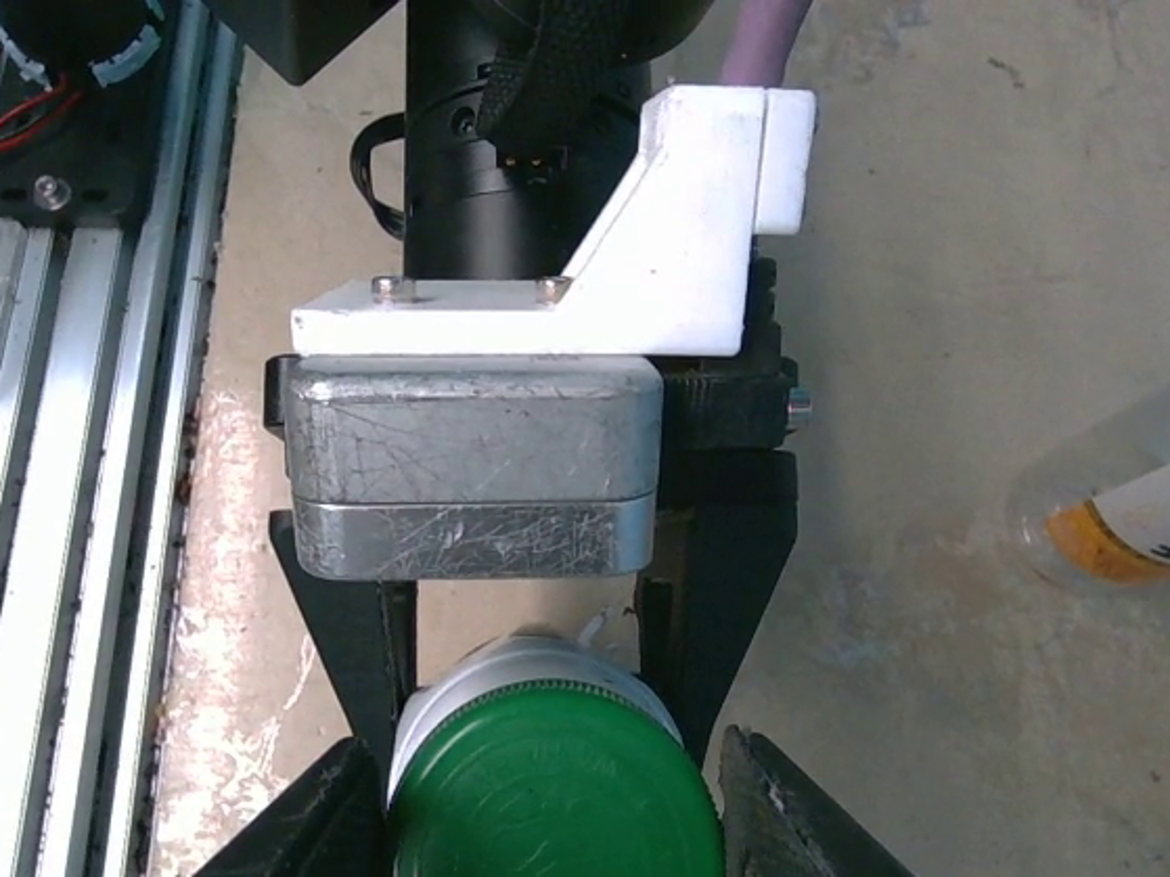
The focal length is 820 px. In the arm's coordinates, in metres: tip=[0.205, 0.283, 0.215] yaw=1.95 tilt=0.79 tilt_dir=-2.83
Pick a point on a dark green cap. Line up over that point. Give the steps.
Dark green cap: at (555, 848)
Where the gripper would land: (550, 777)
Gap right in the picture: about 0.000 m
Gap up in the picture: about -0.008 m
Picture right, in the arm's axes = (cos(yaw), sin(yaw)) = (cos(1.95), sin(1.95)) = (-0.370, 0.929)
Picture up, in the arm's axes = (-sin(yaw), cos(yaw)) = (-0.929, -0.370)
Move = gap right * picture right + gap up * picture up = 0.000 * (-0.370, 0.929) + (-0.008) * (-0.929, -0.370) = (0.007, 0.003) m
Goal = tip + move = (0.205, 0.283) + (0.007, 0.003) = (0.212, 0.286) m
Length of the move = sqrt(0.007^2 + 0.003^2) = 0.008 m
Lined up before the move (within 0.02 m)? 0.008 < 0.02, so yes
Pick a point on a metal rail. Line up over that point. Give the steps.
Metal rail: at (57, 482)
Where the gripper would land: (550, 777)
Gap right in the picture: about -0.183 m
Gap up in the picture: about 0.107 m
Picture right, in the arm's axes = (cos(yaw), sin(yaw)) = (cos(1.95), sin(1.95)) = (-0.370, 0.929)
Picture up, in the arm's axes = (-sin(yaw), cos(yaw)) = (-0.929, -0.370)
Move = gap right * picture right + gap up * picture up = -0.183 * (-0.370, 0.929) + 0.107 * (-0.929, -0.370) = (-0.032, -0.210) m
Goal = tip + move = (0.205, 0.283) + (-0.032, -0.210) = (0.173, 0.073) m
Length of the move = sqrt((-0.032)^2 + (-0.210)^2) = 0.212 m
Lined up before the move (within 0.02 m)? 0.212 >= 0.02, so no
